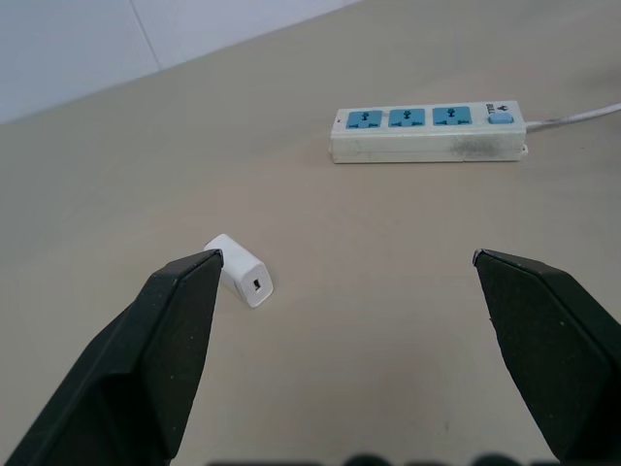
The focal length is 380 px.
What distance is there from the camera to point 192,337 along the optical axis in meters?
0.078

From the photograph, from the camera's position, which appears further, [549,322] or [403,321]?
[403,321]

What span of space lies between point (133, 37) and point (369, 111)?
0.491 meters

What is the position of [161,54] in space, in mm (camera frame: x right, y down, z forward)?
(-269, -322, 683)

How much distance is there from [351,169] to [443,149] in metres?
0.089

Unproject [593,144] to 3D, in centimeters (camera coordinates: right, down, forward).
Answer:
(26.0, -8.3, 35.0)

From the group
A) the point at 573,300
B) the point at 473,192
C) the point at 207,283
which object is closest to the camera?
the point at 573,300

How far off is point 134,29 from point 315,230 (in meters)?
0.555

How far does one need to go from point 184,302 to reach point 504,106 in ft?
1.222

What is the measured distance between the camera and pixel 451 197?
1.088 ft

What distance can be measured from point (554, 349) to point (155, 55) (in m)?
0.768

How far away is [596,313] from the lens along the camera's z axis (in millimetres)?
66

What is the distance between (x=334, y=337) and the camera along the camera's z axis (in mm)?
251

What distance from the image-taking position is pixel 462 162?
365 millimetres

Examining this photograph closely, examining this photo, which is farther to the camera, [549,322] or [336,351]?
[336,351]

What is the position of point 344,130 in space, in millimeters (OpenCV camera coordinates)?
(33, -100, 373)

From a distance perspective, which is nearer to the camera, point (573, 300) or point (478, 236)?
point (573, 300)

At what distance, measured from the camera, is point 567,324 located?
6.6cm

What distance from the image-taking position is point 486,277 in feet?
0.315

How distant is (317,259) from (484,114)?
0.208m

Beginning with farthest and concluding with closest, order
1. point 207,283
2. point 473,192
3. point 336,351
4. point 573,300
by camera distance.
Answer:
point 473,192
point 336,351
point 207,283
point 573,300

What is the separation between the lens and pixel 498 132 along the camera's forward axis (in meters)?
0.335

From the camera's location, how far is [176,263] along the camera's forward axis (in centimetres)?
8.8
